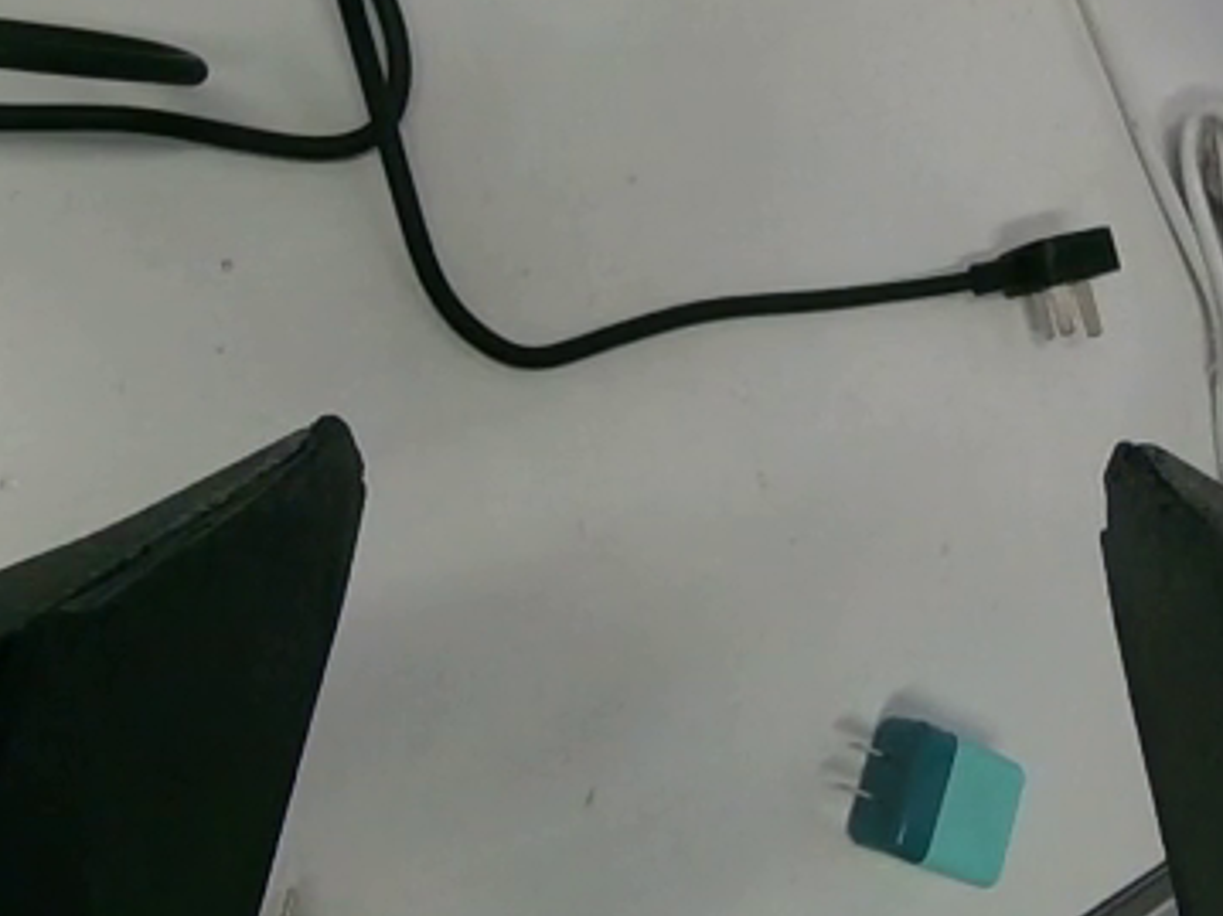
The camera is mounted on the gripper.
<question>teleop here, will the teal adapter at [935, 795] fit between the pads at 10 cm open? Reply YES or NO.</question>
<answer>YES</answer>
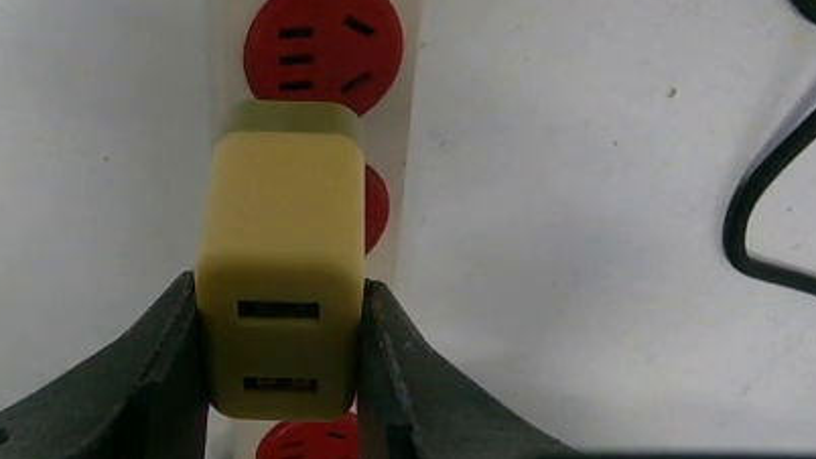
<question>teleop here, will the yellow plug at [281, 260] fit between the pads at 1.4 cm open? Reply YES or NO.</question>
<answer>NO</answer>
